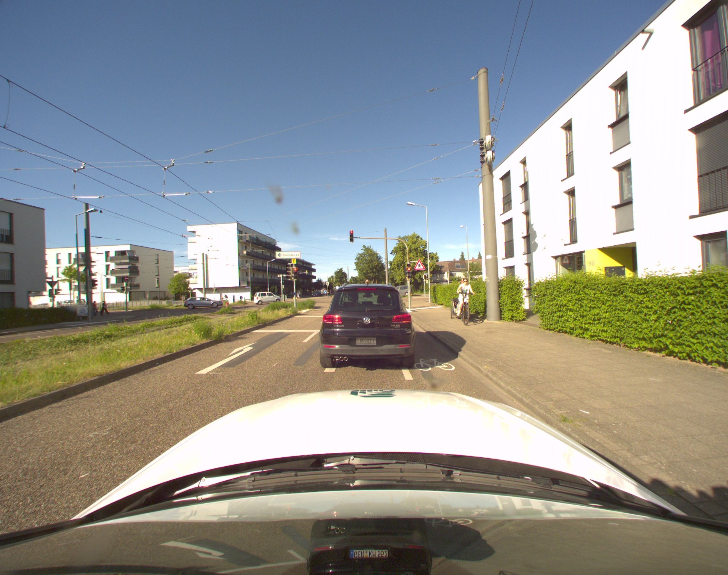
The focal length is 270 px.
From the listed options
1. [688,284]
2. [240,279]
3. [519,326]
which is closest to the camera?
[688,284]

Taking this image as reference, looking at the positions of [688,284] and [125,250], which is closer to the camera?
[688,284]

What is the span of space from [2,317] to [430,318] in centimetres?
2522

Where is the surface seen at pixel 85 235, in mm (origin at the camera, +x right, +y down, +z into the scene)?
(-24947, -4424, 23990)

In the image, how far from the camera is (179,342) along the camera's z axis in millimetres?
7179

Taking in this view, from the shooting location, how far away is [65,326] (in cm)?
1773

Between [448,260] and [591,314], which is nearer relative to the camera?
[591,314]

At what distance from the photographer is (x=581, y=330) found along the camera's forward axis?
6838 mm

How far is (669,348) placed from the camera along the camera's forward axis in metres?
4.90

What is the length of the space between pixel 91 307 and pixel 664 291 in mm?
35348

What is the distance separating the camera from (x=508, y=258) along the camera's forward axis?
1693 centimetres

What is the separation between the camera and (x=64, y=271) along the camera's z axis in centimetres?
4849

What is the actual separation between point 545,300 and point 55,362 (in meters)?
12.4

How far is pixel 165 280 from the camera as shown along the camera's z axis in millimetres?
68555

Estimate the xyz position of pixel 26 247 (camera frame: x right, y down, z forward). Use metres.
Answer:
(-26.32, -2.89, 20.90)

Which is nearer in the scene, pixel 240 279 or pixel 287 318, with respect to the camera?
pixel 287 318

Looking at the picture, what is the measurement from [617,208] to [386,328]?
10248 mm

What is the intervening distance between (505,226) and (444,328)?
37.7ft

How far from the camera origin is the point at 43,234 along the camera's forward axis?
72.4 feet

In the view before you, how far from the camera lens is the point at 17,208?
20460mm

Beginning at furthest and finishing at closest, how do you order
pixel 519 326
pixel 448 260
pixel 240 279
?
pixel 448 260 → pixel 240 279 → pixel 519 326

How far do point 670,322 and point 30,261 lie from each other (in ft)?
117

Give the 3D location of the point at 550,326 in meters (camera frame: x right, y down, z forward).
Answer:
(5.39, 1.18, 8.09)
